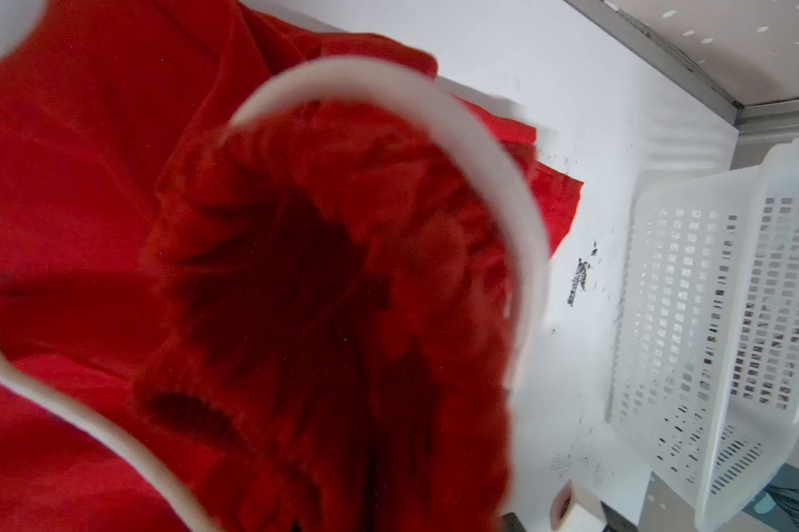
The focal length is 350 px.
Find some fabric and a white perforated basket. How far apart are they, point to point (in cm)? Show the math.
Fabric: pixel (40, 499), depth: about 16.2 cm
White perforated basket: pixel (733, 266), depth: about 29.5 cm
Difference across the image: about 48.2 cm
Depth difference = 29.5 - 16.2 = 13.3 cm
Distance = sqrt(difference across the image^2 + depth difference^2) = sqrt(48.2^2 + 13.3^2) = 50.0 cm
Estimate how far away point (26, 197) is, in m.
0.154
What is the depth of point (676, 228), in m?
0.340
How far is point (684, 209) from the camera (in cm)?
33.4
